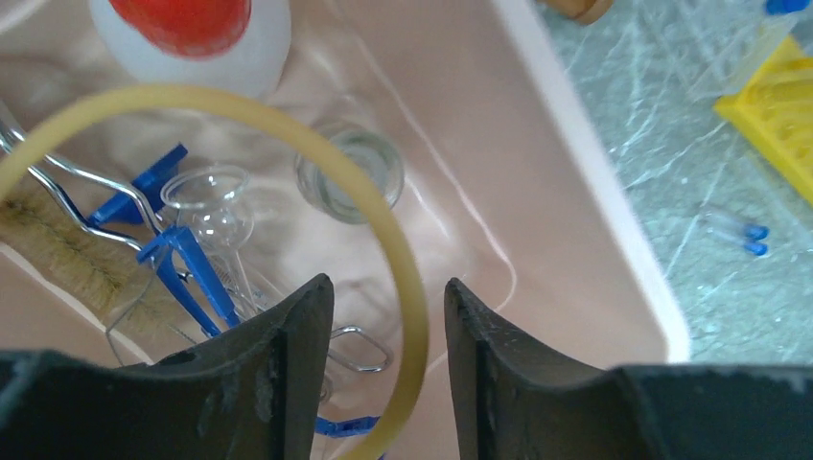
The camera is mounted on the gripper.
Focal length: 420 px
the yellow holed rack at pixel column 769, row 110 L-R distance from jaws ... Right by 31 centimeters
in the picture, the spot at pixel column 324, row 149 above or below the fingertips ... Above
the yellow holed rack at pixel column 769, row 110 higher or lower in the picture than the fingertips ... Higher
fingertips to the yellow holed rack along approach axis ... 22 centimeters
